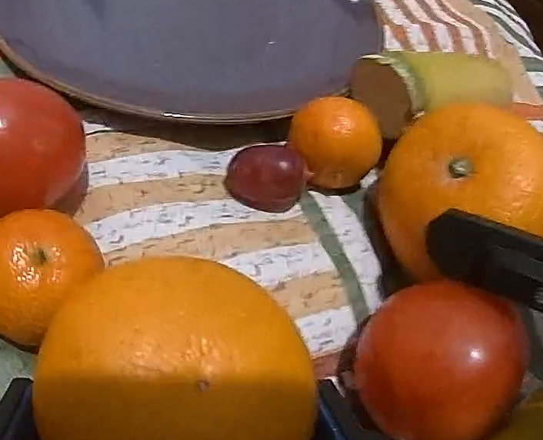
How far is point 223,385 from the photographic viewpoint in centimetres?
8.3

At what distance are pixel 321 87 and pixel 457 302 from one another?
0.107m

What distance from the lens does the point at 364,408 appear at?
13.1cm

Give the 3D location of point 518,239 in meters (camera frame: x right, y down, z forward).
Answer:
(0.065, 0.004, 0.111)

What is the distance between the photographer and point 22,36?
0.170 m

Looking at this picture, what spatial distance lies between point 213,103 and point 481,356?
12.5 centimetres

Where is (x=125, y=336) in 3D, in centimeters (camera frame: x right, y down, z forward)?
(-2.7, 2.2, 8.2)

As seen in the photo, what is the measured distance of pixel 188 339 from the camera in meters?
0.085

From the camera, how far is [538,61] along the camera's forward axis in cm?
31.5

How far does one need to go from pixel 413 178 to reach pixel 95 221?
0.102 metres

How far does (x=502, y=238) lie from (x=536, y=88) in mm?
239

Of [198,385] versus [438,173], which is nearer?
[198,385]

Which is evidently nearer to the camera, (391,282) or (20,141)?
(20,141)

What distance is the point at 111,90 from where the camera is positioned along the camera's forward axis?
16.3 cm

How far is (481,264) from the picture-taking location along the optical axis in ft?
0.391

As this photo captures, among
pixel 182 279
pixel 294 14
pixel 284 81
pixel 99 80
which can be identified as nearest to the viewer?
pixel 182 279

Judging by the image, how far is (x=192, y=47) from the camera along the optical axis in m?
0.202

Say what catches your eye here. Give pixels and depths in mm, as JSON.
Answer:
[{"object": "tomato", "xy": [11, 150], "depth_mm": 115}, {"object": "empty purple plate", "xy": [183, 4], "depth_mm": 217}, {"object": "mandarin", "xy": [36, 276], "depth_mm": 104}, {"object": "large orange", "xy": [174, 395], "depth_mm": 78}]
